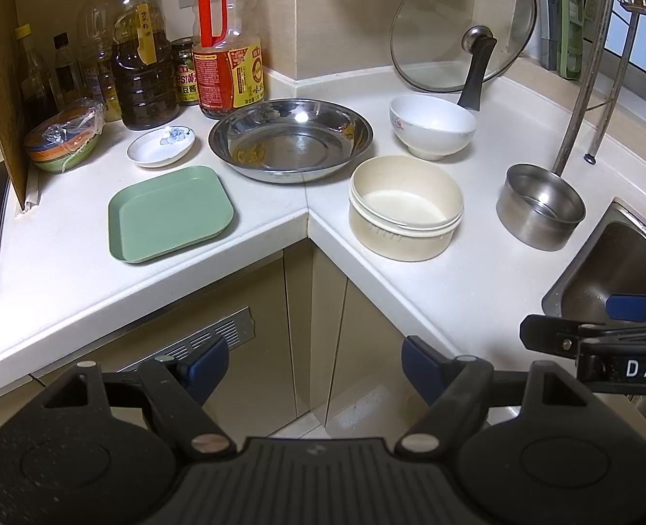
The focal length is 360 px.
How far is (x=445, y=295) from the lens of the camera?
1.044 ft

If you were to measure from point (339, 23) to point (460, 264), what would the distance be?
0.42 metres

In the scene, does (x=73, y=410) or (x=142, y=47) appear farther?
(x=142, y=47)

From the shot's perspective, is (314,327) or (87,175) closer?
(87,175)

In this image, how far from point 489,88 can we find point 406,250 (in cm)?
60.7

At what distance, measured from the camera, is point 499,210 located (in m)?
0.40

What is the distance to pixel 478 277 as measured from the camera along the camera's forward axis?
0.34m

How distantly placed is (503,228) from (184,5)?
2.140ft

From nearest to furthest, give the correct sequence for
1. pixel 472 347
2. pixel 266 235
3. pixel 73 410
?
pixel 73 410, pixel 472 347, pixel 266 235

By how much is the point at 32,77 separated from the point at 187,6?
32.1 centimetres

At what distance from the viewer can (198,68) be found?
1.578 ft

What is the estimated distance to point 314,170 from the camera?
396 mm

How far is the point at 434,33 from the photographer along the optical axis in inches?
23.71

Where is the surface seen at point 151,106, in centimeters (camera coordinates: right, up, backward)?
(-28.8, 26.0, -51.4)

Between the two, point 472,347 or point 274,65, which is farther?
point 274,65

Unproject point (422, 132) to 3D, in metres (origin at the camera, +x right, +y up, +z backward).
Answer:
(0.127, 0.164, -0.423)

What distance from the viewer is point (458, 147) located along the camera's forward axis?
1.444ft

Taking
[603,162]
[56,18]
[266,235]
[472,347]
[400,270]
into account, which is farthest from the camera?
[603,162]

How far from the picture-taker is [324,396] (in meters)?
0.72

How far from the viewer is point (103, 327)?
0.997ft

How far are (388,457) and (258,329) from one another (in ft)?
1.57

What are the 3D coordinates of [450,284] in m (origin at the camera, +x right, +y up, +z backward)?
(0.122, -0.021, -0.328)

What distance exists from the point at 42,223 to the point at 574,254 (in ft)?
2.26
